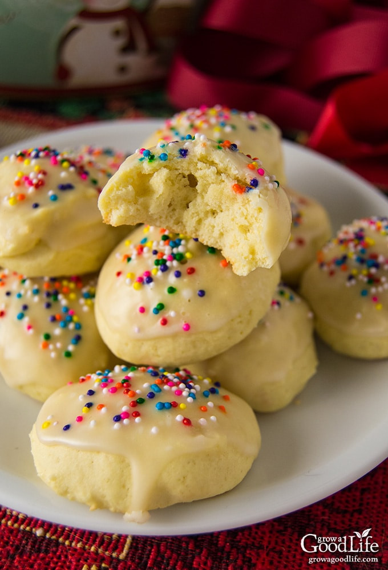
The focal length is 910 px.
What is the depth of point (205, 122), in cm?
26.0
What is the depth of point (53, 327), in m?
0.24
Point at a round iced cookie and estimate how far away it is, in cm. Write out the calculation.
Pixel: (143, 440)
Endpoints: (32, 443), (259, 436)
Apparent span = sqrt((259 - 32)**2 + (443 - 436)**2) = 227 px
True span ~ 5.3 cm
Distance = focal length * true span / apparent span = 910 * 5.3 / 227 = 21.2 cm
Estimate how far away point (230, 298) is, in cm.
22.3
